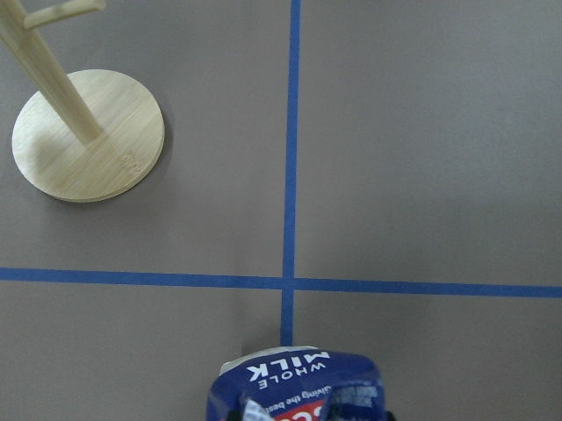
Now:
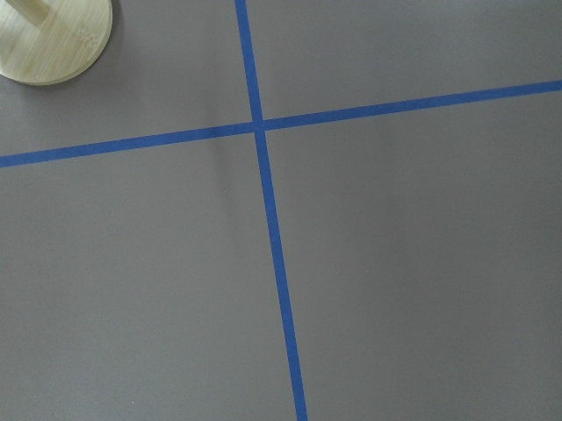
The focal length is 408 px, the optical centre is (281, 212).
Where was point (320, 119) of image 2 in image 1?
[356, 288]
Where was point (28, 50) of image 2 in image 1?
[68, 165]
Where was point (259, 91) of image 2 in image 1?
[295, 246]
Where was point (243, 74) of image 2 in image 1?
[281, 226]
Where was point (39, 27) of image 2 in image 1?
[86, 146]
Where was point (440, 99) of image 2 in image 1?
[489, 288]
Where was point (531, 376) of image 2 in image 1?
out of view
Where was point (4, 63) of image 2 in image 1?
[39, 174]
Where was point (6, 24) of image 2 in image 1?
[55, 137]
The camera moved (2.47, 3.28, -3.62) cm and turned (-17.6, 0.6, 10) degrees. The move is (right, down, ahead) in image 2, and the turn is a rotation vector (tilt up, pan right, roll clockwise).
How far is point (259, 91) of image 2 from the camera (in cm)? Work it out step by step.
Same point in image 1: (295, 246)
Lens distortion: small
Corrected for the turn = (295, 246) rotated by (17.6, -0.6, -10) degrees = (286, 117)
Disparity in x = 286 - 259 = 27 px
Pixels from centre = 286 - 281 = 5 px
Depth = (focal length * move right - pixels from centre * move ahead) / disparity = (408 * 2.47 - 5 * (-3.62)) / 27 = (1007.76 - (-18.1)) / 27 = 1025.86 / 27 = 38.0 cm
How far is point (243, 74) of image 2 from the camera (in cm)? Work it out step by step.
Same point in image 1: (281, 226)
Lens distortion: small
Corrected for the turn = (281, 226) rotated by (17.6, -0.6, -10) degrees = (268, 99)
Disparity in x = 268 - 243 = 25 px
Pixels from centre = 268 - 281 = -13 px
Depth = (focal length * move right - pixels from centre * move ahead) / disparity = (408 * 2.47 - (-13) * (-3.62)) / 25 = (1007.76 - 47.06) / 25 = 960.7 / 25 = 38.4 cm
